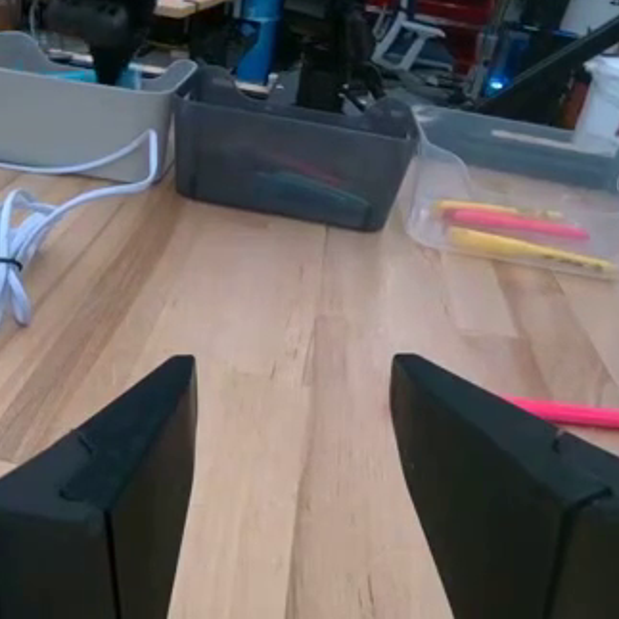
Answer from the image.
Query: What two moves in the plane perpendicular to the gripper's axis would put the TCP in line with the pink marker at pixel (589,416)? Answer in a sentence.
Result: Move the gripper 17.7 cm right and 12.9 cm down.
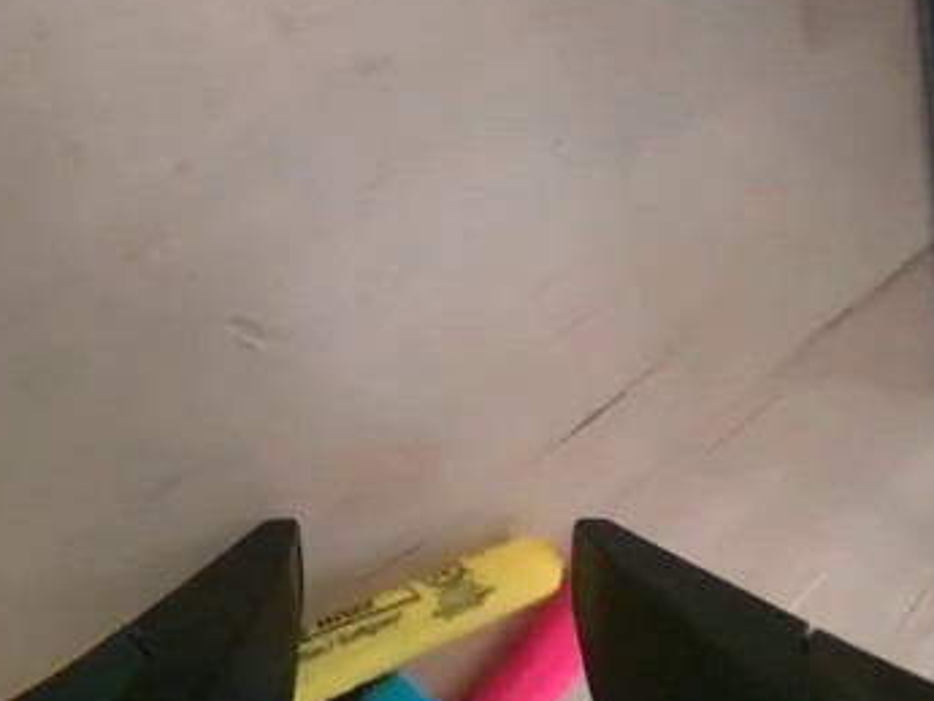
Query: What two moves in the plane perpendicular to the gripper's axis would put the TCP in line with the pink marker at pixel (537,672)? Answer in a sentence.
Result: Move the gripper 1.5 cm right and 2.2 cm down.
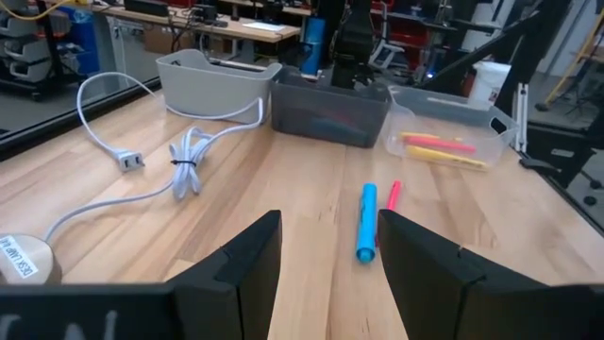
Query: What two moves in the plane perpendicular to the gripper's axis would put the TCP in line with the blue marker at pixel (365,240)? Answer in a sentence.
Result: Move the gripper 4.9 cm right and 10.9 cm down.
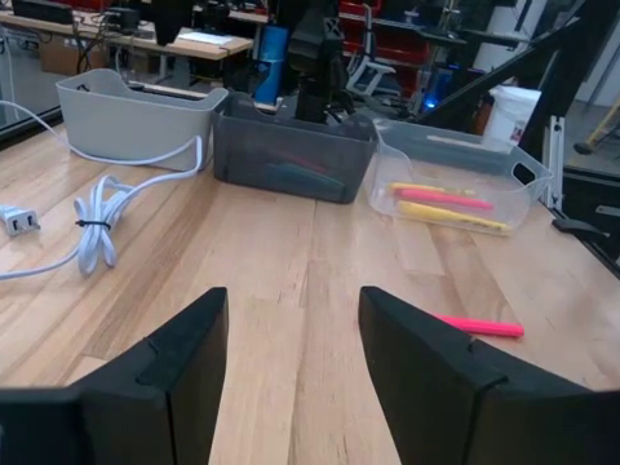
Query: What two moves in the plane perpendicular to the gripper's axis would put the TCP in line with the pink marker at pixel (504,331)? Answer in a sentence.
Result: Move the gripper 18.7 cm right and 13.1 cm down.
